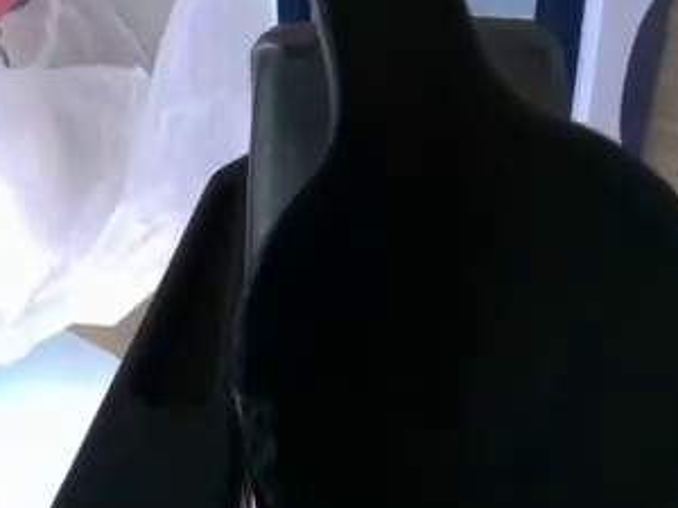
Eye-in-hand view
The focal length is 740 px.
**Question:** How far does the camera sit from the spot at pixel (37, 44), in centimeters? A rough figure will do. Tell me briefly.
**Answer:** From the viewpoint of this photo, the spot at pixel (37, 44) is 35 centimeters away.

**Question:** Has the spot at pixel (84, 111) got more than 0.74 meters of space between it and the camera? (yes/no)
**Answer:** no

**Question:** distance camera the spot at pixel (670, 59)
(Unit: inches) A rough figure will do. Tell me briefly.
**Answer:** The camera sees the spot at pixel (670, 59) at a depth of 8 inches.

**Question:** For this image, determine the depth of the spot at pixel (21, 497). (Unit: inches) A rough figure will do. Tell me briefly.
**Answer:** Measured from the camera, the spot at pixel (21, 497) is 71 inches away.

